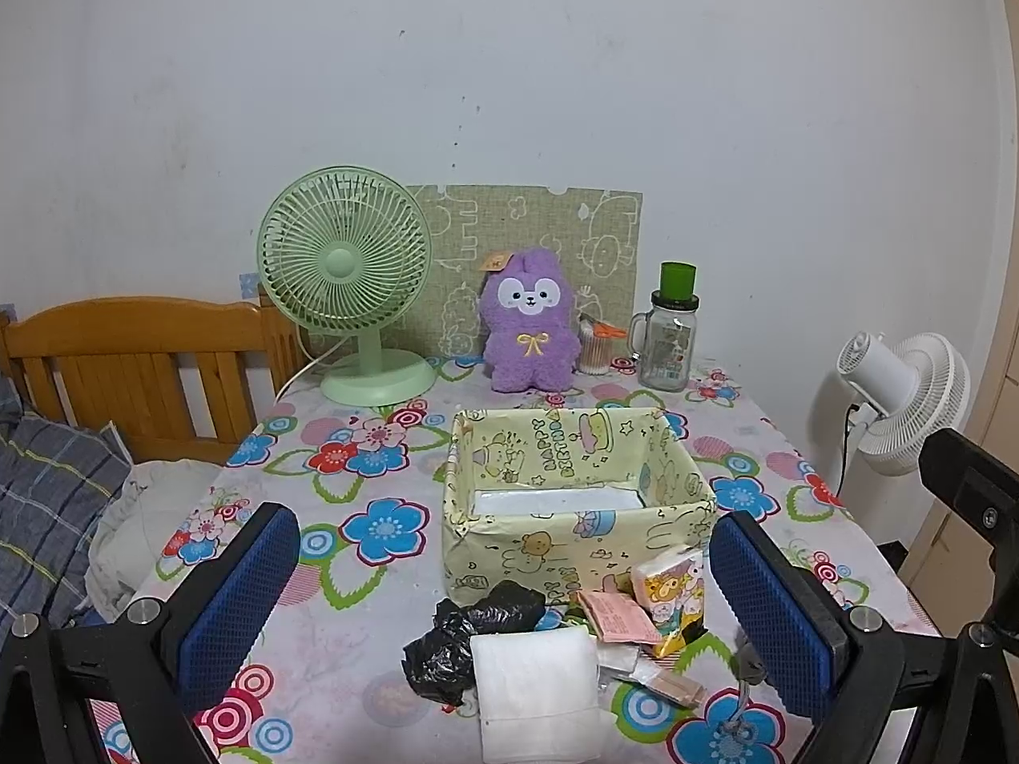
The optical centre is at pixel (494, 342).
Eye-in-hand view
Prompt: xyz of the green fan relative to the camera, in mm, axes x right, y down, z forward.
Response: [-174, -91, 555]

Prompt: What is the position of the tissue pack in mm, measured from the camera along the axes x right, y down, z forward?
Response: [112, 151, 292]

Prompt: What are the coordinates, in mm, of the purple plush toy in a camera-centered frame with axes x right, y down, z forward?
Response: [33, -64, 689]

Prompt: Express the location of the green lid relative to the camera as a 3D vector in mm, with the axes being x right, y down, z forward.
Response: [245, -119, 652]

Prompt: x, y, z in mm of the pink packet relative to the camera (x right, y down, z forward)?
Response: [75, 162, 284]

